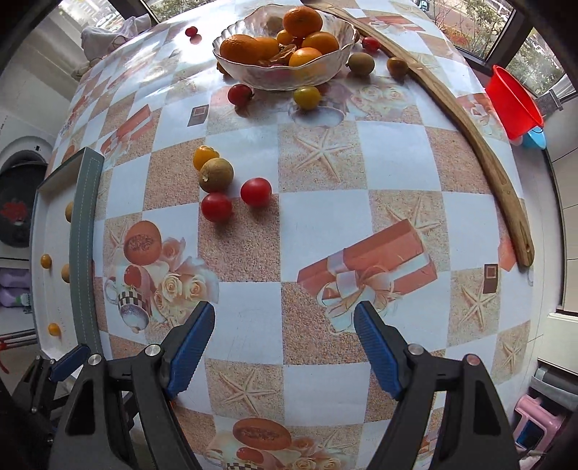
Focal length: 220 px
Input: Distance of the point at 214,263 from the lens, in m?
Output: Approximately 0.161 m
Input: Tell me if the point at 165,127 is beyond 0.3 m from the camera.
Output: No
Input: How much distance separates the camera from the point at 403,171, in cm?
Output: Approximately 14.6 cm
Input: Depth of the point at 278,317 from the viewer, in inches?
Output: Approximately 5.9 in
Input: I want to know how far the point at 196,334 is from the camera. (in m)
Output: Approximately 0.086 m
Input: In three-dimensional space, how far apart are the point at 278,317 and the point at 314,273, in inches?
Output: Approximately 1.6 in
